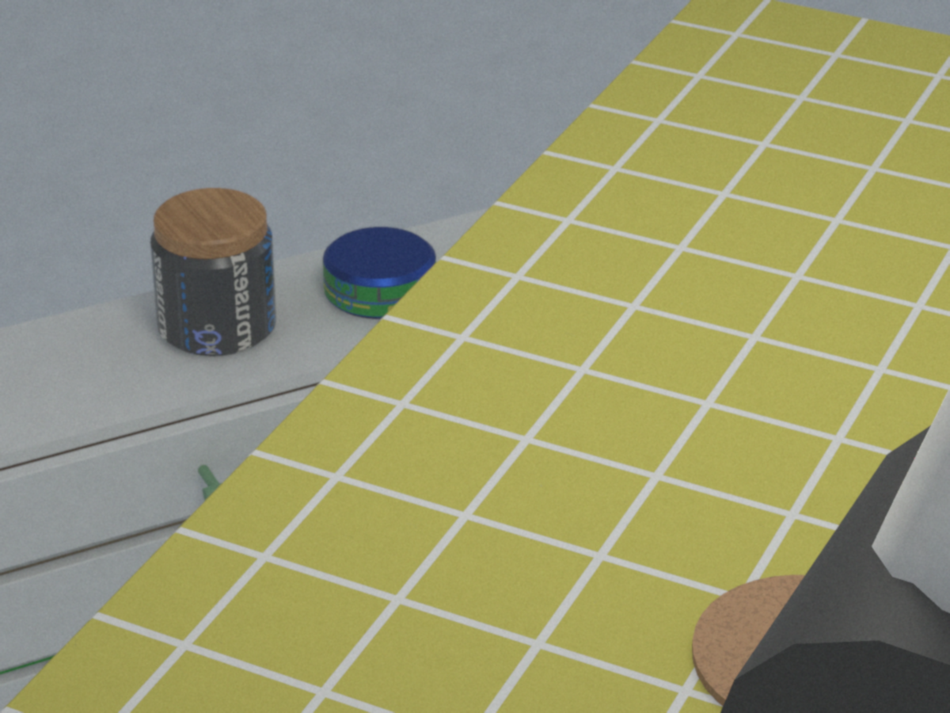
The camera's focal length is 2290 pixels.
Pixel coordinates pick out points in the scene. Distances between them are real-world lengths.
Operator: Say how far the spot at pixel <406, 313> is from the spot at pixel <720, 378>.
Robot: 14.7 cm
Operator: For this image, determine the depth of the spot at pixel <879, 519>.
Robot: 63.0 cm
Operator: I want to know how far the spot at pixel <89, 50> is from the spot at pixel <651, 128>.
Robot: 203.0 cm
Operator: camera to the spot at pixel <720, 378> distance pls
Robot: 99.2 cm
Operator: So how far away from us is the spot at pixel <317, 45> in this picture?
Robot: 311.5 cm
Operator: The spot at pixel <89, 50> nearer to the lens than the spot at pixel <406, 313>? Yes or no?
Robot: No
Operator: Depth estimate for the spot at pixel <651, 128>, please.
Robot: 118.5 cm
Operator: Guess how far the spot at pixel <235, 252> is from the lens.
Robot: 161.4 cm
